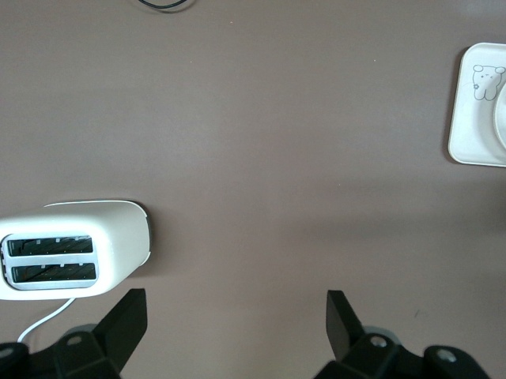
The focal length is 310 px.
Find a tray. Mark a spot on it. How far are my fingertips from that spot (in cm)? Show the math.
Where the fingertips would meet: at (236, 308), depth ≈ 16.4 cm
Tray: at (474, 118), depth ≈ 58.0 cm
Ahead = object depth − fingertip depth = 58.0 − 16.4 = 41.6 cm
Right of the fingertips ≈ 42.9 cm
Down from the fingertips ≈ -20.4 cm
Distance = √(ahead² + right² + down²) = √(41.6² + 42.9² + (-20.4)²) = 63.1 cm
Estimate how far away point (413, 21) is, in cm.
56.2
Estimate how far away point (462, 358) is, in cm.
9.5
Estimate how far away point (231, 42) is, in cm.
56.7
